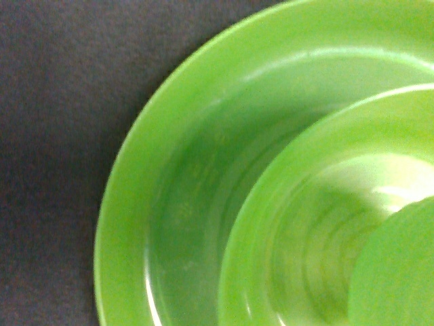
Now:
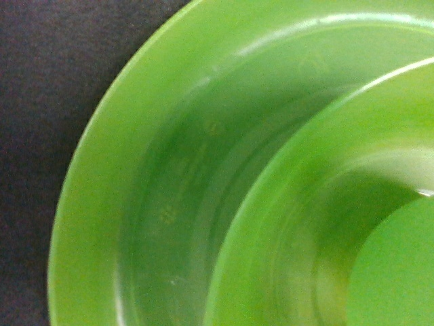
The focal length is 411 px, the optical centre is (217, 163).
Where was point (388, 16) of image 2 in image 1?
[364, 49]
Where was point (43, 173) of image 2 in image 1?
[85, 175]
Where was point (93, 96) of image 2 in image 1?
[125, 113]
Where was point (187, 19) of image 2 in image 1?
[203, 56]
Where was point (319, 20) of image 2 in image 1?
[308, 52]
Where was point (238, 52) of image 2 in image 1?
[243, 78]
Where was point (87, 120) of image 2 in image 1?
[120, 132]
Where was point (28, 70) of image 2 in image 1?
[72, 92]
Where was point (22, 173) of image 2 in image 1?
[67, 175]
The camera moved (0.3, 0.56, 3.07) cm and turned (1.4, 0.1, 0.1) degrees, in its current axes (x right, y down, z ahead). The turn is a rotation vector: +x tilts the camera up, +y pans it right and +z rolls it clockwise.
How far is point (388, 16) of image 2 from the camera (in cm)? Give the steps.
Match in image 1: (364, 49)
Lens distortion: small
With the camera's turn undone = (364, 49) rotated by (-1.4, -0.1, -0.1) degrees = (362, 60)
Disparity in y = 60 - 16 = 44 px
Pixels from centre = 60 - 163 = -103 px
Depth = (focal length * move down - pixels from centre * move ahead) / disparity = (411 * 0.56 - (-103) * 3.07) / 44 = (230.16 - (-316.21)) / 44 = 546.37 / 44 = 12.4 cm
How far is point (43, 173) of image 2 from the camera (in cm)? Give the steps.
Match in image 1: (85, 175)
Lens distortion: small
With the camera's turn undone = (85, 175) rotated by (-1.4, -0.1, -0.1) degrees = (84, 185)
Disparity in x = 84 - 43 = 41 px
Pixels from centre = 84 - 217 = -133 px
Depth = (focal length * move right - pixels from centre * move ahead) / disparity = (411 * 0.3 - (-133) * 3.07) / 41 = (123.3 - (-408.31)) / 41 = 531.61 / 41 = 13.0 cm
